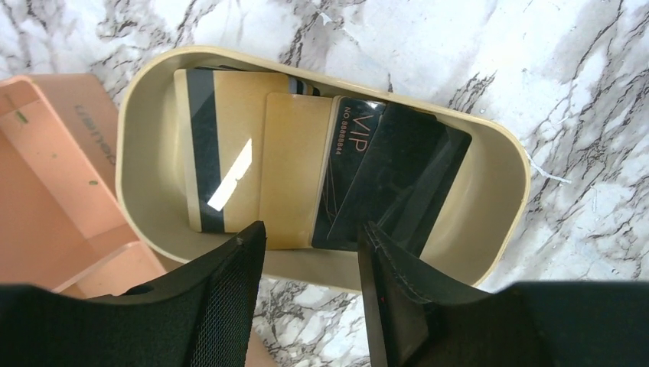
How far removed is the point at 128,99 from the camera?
0.440ft

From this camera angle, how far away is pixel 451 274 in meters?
0.192

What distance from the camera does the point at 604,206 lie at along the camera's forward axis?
212 millimetres

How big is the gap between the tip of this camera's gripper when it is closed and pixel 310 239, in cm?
4.0

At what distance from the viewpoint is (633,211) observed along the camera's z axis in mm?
215

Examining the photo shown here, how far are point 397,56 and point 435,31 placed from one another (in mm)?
23

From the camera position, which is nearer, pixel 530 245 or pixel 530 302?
pixel 530 302

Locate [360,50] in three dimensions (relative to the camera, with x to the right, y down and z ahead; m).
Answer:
(0.017, -0.072, 0.173)

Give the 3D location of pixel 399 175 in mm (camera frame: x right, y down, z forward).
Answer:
(38, -7, 177)

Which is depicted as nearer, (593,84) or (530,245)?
(593,84)

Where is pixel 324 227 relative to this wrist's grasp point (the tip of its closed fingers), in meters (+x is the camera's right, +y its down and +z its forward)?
(0.006, 0.004, 0.037)

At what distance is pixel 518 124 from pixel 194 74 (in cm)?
17.8

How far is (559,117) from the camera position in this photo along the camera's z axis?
0.191 meters

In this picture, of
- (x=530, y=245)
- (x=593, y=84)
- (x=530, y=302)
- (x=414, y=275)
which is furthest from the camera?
(x=530, y=245)

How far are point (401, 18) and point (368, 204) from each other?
9.8cm

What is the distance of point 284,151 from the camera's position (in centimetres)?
16.9

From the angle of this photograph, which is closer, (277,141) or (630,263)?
(277,141)

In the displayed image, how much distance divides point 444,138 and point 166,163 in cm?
15.0

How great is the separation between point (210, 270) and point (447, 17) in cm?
16.5

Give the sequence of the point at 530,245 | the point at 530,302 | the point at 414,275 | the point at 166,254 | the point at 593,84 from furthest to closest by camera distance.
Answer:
1. the point at 530,245
2. the point at 593,84
3. the point at 166,254
4. the point at 414,275
5. the point at 530,302

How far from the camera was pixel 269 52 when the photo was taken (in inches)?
6.75

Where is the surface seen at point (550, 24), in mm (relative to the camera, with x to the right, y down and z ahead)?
(118, -86, 173)

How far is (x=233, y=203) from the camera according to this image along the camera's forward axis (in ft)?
0.583

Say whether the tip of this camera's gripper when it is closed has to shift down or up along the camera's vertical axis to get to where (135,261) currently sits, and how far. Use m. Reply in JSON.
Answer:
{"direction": "down", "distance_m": 0.023}

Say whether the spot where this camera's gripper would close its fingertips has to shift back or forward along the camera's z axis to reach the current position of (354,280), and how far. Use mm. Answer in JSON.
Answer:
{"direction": "forward", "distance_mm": 32}

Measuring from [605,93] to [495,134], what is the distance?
0.307 feet

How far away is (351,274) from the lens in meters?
0.185
